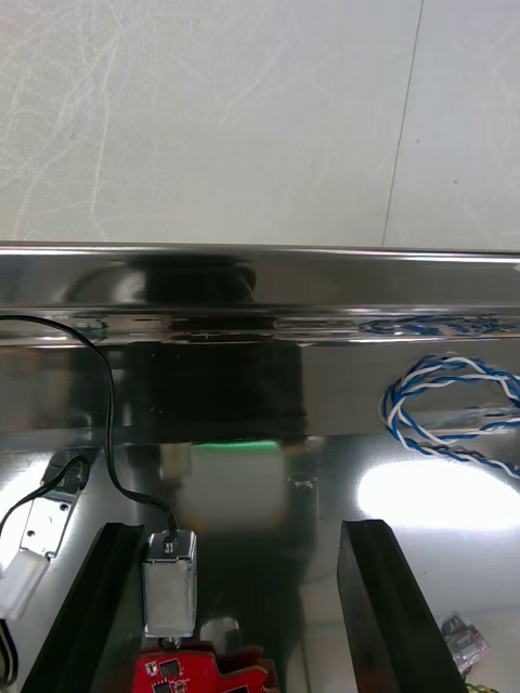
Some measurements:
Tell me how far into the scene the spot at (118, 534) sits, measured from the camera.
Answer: Roughly 0.099 m
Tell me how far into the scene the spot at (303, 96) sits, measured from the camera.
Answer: Roughly 0.103 m
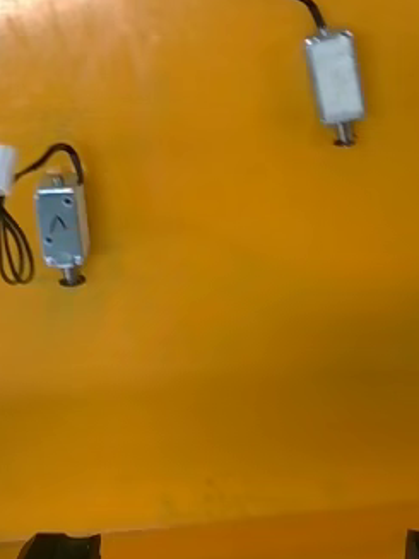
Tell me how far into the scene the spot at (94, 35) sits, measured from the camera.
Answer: Roughly 0.162 m
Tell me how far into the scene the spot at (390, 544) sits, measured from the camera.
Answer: Roughly 0.205 m
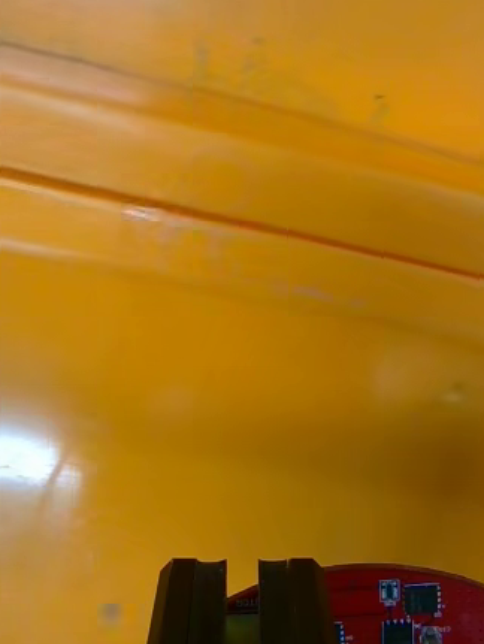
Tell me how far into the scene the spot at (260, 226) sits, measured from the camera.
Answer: Roughly 0.113 m
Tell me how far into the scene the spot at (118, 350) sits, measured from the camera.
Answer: Roughly 0.192 m
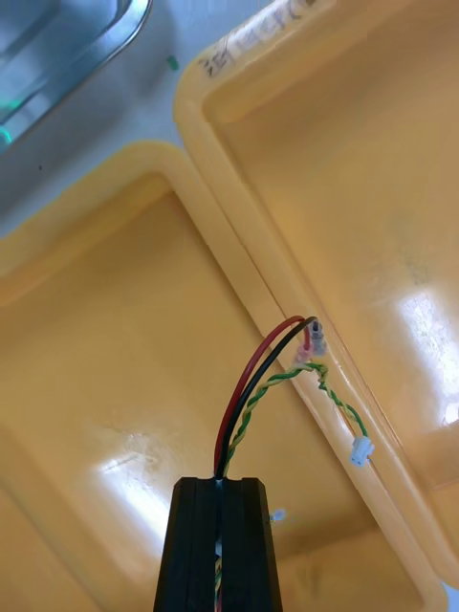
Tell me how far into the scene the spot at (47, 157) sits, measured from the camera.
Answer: Roughly 0.253 m
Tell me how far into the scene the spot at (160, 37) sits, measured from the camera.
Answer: Roughly 0.228 m
